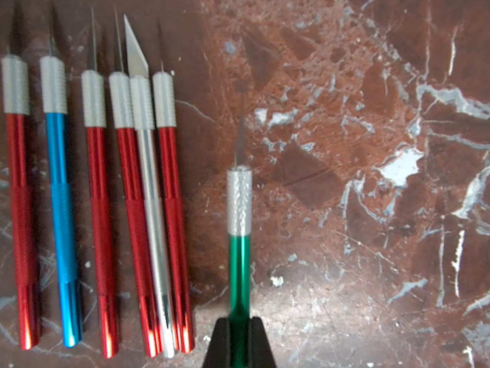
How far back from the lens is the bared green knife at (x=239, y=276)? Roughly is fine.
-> 3 inches.
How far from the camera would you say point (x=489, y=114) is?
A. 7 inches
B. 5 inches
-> B.
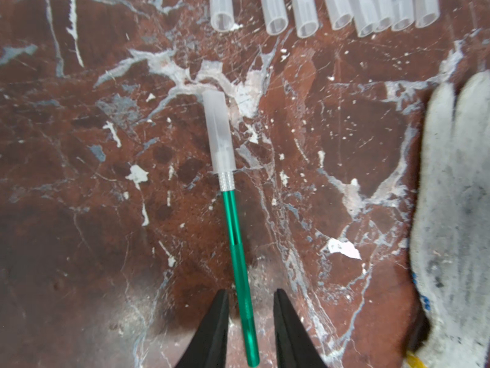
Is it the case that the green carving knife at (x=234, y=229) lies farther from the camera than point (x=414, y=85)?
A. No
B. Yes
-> A.
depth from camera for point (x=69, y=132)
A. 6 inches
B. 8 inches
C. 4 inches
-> C.
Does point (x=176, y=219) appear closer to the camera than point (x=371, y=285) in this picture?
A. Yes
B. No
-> A.
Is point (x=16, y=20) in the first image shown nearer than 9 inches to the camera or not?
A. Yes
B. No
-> A.
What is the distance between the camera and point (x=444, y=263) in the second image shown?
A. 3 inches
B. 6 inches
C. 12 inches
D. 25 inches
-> B.
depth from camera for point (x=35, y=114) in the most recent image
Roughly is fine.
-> 4 inches.
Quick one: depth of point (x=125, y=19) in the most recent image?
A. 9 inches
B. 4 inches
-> B.
